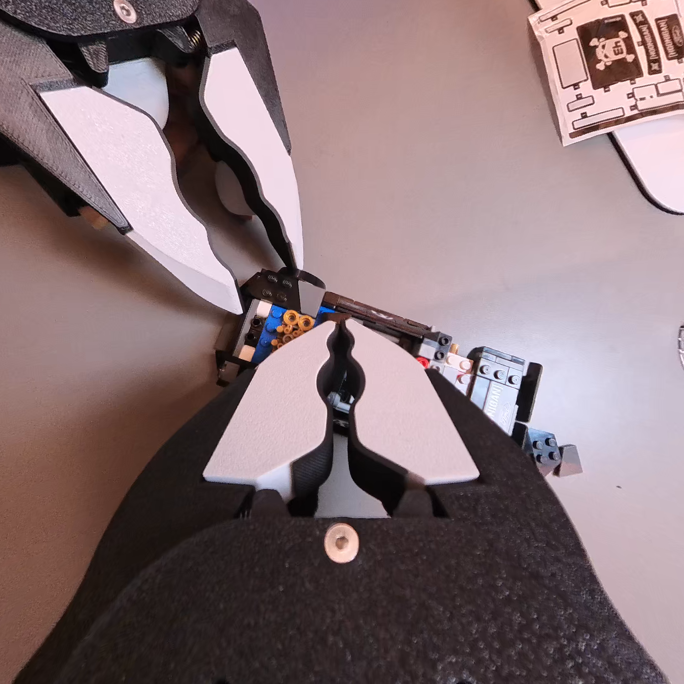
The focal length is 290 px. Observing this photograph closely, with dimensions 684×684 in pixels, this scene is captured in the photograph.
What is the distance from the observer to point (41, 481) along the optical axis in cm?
15.5

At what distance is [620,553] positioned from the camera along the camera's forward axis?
168 mm

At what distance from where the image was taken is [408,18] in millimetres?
207

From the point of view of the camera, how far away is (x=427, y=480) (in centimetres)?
6.3

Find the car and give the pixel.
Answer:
(259, 333)

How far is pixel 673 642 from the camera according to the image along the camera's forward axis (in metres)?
0.16

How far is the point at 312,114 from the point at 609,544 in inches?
12.83

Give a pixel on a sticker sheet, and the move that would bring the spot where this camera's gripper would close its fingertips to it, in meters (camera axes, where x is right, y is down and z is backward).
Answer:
(610, 66), offset (0.183, -0.179, -0.051)

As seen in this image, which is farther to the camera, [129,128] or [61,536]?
[61,536]

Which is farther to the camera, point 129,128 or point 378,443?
point 129,128

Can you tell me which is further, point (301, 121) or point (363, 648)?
point (301, 121)

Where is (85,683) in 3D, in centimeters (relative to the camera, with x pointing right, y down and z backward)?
(-3.3, 4.3, -3.6)

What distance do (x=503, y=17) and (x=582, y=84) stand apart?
0.08 meters

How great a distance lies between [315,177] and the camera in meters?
0.19

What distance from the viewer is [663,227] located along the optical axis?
0.649 feet

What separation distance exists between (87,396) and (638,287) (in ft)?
1.15

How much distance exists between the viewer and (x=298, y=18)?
20.2cm

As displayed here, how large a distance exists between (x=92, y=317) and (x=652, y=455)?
0.35 metres

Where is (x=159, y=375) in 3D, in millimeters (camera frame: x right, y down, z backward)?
(-106, 19, -166)
